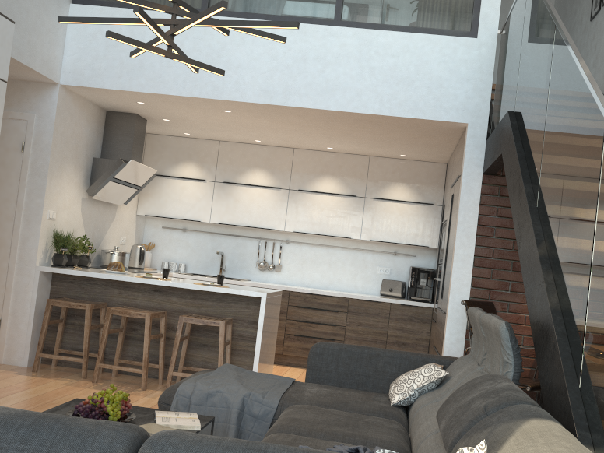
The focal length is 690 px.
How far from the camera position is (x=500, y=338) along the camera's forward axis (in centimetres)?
291

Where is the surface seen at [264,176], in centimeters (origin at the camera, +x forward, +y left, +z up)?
(785, 42, 57)

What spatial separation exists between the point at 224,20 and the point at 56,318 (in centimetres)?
390

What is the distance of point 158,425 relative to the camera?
117 inches

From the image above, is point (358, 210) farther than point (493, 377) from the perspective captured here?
Yes

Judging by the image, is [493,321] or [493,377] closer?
[493,377]

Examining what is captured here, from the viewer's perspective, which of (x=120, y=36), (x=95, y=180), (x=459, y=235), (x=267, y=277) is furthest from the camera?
(x=267, y=277)

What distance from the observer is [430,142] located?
6.50 metres

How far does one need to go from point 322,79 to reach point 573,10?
14.1 feet

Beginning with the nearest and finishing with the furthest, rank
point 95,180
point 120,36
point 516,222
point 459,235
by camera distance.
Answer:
point 120,36, point 516,222, point 459,235, point 95,180

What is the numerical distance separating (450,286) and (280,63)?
2.30 metres

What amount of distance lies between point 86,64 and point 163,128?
5.57ft

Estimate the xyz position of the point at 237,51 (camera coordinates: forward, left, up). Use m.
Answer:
(5.82, 0.53, 1.46)

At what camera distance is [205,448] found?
1.36 m

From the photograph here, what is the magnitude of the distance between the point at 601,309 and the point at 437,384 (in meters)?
1.79

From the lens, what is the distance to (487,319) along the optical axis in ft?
10.7

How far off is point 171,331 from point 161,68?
224 cm

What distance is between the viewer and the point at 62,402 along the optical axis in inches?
189

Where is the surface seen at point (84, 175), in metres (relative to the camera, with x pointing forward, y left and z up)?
(6.63, 2.05, 0.48)

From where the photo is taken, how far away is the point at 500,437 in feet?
6.30

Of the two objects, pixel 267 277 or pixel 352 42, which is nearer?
pixel 352 42

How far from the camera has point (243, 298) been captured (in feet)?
19.4

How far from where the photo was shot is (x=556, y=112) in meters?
3.17
